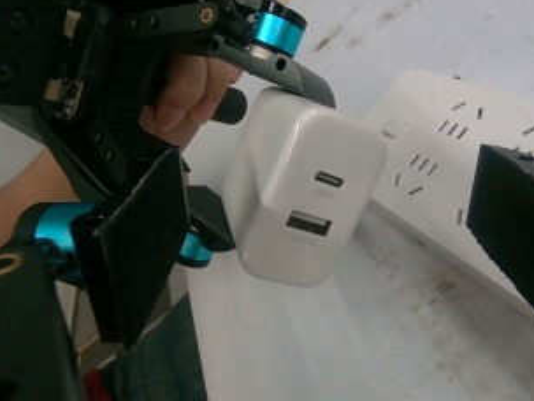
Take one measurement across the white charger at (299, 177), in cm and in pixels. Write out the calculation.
Real span ≈ 5.5 cm
Edges: (259, 277), (328, 108)
Span in the image = √((328 - 259)² + (277 - 108)²) = 183 px
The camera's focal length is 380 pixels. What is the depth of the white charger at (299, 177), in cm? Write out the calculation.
Distance = focal length · real span / span in the image = 380 · 5.5 / 183 = 11.4 cm
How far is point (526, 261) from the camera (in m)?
0.088
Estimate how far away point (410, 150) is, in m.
0.216
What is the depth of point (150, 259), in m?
0.087
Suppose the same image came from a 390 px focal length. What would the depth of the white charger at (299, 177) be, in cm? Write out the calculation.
Distance = focal length · real span / span in the image = 390 · 5.5 / 183 = 11.7 cm
